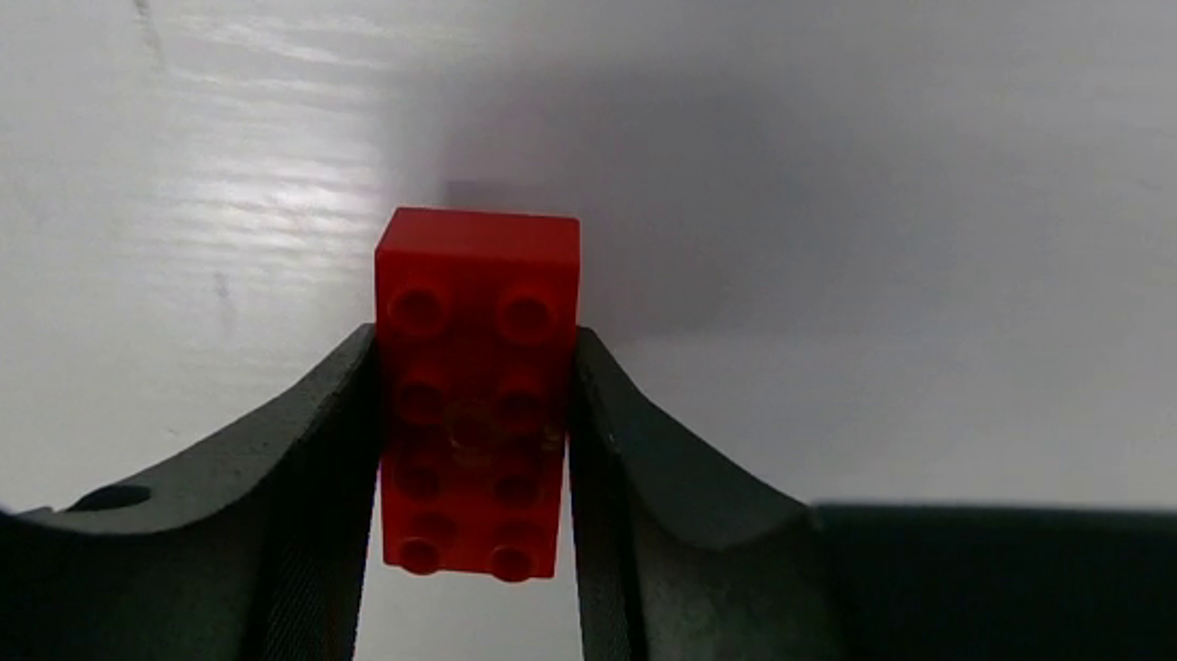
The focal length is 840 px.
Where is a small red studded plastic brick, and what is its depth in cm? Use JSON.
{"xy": [476, 287], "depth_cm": 12.7}
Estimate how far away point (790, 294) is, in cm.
16.3
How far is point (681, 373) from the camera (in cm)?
17.0
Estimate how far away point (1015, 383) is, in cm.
16.8
